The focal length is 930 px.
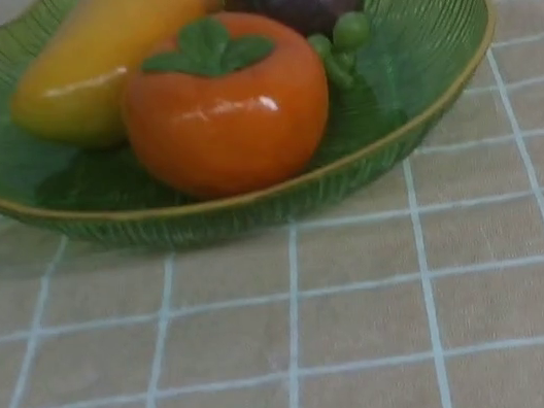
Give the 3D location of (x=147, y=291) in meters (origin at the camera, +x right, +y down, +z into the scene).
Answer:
(-0.047, 0.034, 0.361)

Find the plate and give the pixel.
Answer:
(427, 83)

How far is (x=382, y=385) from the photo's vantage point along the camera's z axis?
0.30 metres

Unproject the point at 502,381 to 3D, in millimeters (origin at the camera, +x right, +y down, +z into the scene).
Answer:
(73, 56, 288)

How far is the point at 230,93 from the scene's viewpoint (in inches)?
13.84

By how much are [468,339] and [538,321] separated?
24 mm

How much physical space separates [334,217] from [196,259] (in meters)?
0.06

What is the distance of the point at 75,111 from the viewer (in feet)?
1.36

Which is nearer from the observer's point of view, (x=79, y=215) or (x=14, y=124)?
(x=79, y=215)

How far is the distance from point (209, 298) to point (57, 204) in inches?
3.95

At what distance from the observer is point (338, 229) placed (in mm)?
368

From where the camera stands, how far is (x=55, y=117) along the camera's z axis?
0.41 meters

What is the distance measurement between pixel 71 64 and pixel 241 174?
10.0cm

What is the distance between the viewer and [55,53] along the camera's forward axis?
0.42m

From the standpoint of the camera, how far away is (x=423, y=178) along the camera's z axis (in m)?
0.38

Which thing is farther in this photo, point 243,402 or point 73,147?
point 73,147

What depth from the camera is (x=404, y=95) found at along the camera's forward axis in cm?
43.3
